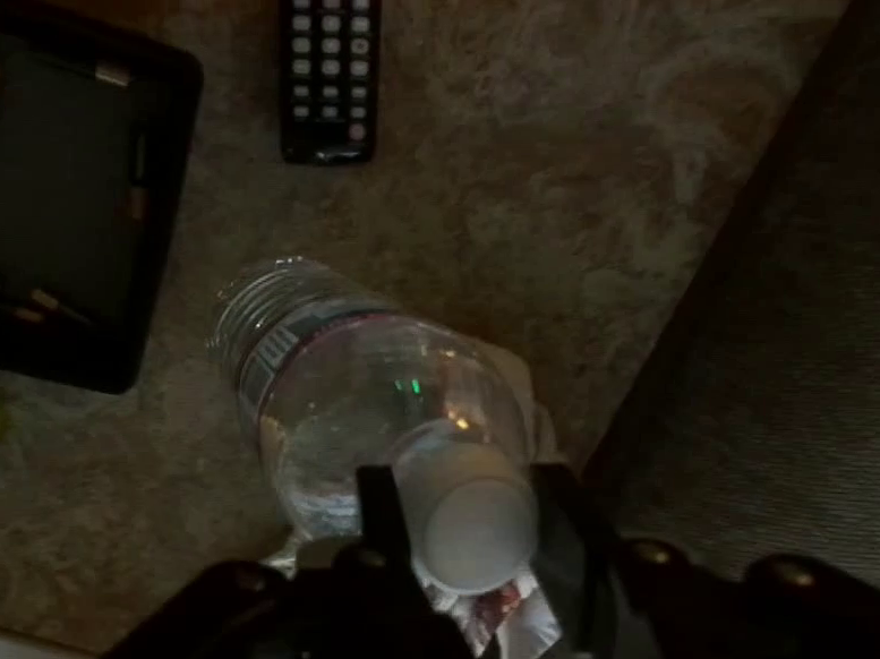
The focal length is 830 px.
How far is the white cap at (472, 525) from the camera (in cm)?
16.4
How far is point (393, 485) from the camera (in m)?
0.155
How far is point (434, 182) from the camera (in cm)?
44.9
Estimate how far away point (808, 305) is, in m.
0.403
